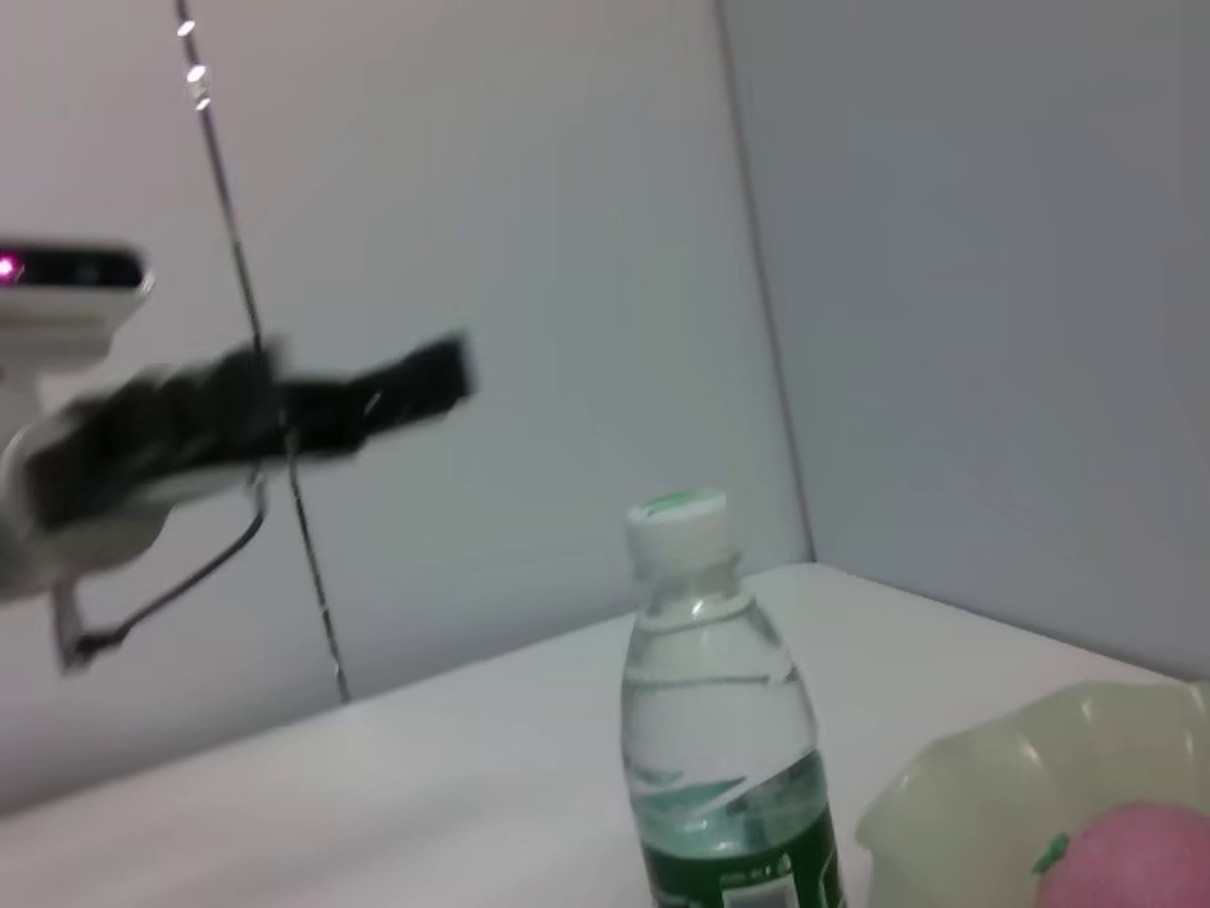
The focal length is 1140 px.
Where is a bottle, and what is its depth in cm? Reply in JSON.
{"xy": [721, 757], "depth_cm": 32.8}
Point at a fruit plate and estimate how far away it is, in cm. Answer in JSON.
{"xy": [959, 831], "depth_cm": 40.0}
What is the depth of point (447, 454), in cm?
78.7
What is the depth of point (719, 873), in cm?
32.9
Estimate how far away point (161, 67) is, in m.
0.712
